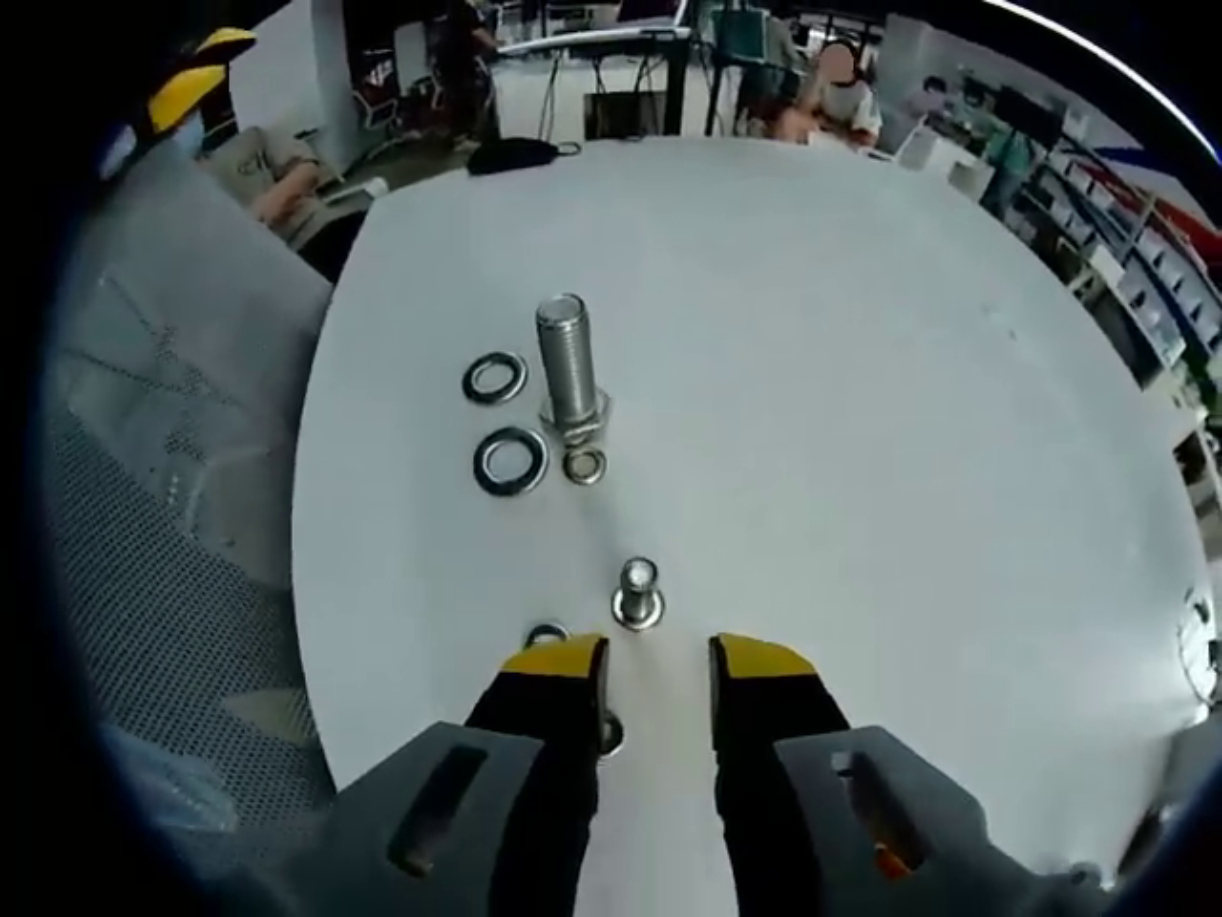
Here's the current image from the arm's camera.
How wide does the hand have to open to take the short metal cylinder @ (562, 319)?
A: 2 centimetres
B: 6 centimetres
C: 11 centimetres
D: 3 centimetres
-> A
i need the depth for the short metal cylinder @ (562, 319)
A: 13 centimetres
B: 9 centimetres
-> A
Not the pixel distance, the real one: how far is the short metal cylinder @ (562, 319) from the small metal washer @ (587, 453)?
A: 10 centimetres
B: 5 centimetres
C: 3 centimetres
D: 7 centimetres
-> D
